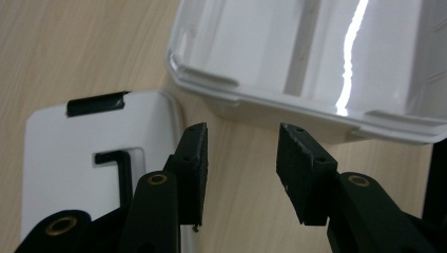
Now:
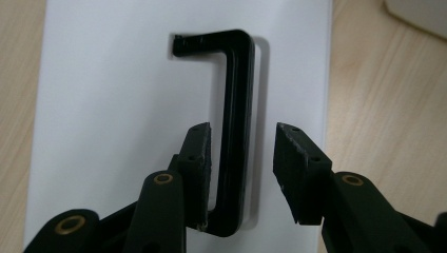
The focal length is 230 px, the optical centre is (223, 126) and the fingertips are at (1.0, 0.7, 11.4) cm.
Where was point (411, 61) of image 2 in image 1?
[234, 137]
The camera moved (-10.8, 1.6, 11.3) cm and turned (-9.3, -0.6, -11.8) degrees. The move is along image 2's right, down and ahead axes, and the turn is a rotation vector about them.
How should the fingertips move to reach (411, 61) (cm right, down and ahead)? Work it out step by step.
Same point in image 1: (234, 137)
Lens distortion: small
Without the rotation = (234, 137) rotated by (9.3, 0.6, 11.8) degrees = (238, 102)
Parallax in x = 238 - 411 = -173 px
Pixels from centre = 238 - 223 = 15 px
Depth = (focal length * move right - pixels from centre * move ahead) / parallax = (230 * (-10.8) - 15 * 11.3) / (-173) = (-2484 - 169.5) / (-173) = -2653.5 / (-173) = 15.3 cm
Right of the camera: about 12.7 cm
Down from the camera: about -4.4 cm
From the fingertips = (right, down, depth) - fingertips = (12.7, -4.4, 15.3) - (1.0, 0.7, 11.4) = (11.7, -5.1, 3.9) cm
If I closed now, would that point be between the fingertips? no
